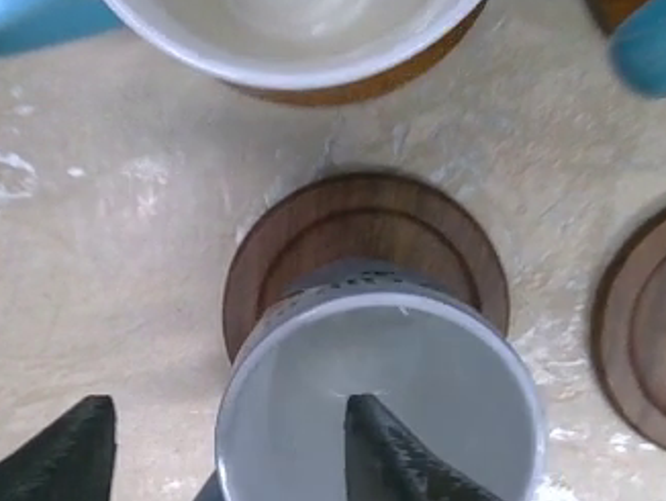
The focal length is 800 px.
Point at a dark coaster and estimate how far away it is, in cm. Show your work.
Position in the image: (366, 215)
Endpoints: (229, 271), (494, 245)
Apparent size = √((494 − 229)² + (271 − 245)²) = 266 px
Real size ≈ 8.2 cm
Depth = focal length × real size ÷ apparent size = 800 × 8.2 ÷ 266 = 24.7 cm
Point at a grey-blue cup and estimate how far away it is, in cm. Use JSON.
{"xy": [305, 426], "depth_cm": 22.3}
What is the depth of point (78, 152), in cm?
24.9
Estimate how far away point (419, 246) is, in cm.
24.6
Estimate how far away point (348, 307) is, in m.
0.159
